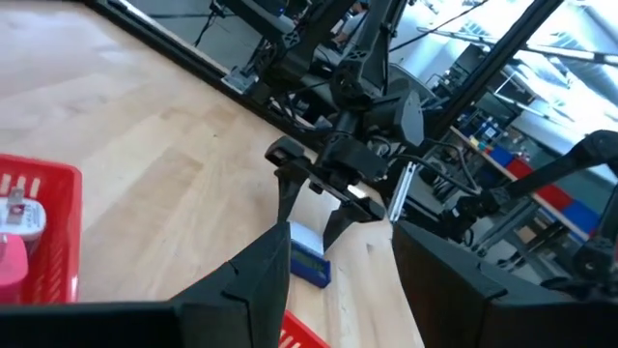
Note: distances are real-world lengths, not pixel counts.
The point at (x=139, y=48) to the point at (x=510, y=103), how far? 5.10 m
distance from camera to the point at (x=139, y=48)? 0.57 m
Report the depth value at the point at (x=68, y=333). 0.04 m
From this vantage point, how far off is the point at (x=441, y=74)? 4.56 m
